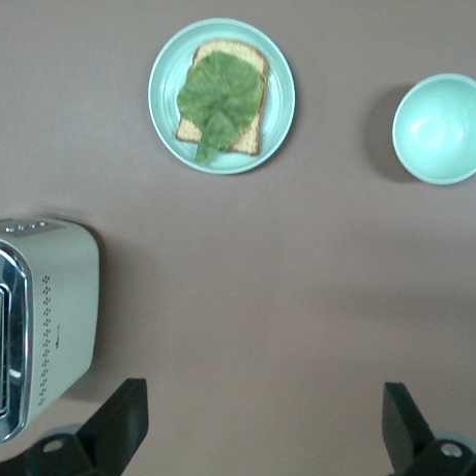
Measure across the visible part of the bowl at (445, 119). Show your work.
Actual span ≈ 13.8 cm
Edges: (445, 73), (445, 183)
Apparent span = 183 - 73 = 110 px
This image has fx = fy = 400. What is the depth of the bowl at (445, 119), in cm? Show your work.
Depth = focal length · actual span / apparent span = 400 · 13.8 / 110 = 50.2 cm
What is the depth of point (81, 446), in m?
0.106
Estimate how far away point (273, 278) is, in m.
0.609
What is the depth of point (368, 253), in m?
0.599
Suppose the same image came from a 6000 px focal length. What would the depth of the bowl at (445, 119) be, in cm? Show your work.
Depth = focal length · actual span / apparent span = 6000 · 13.8 / 110 = 752.7 cm
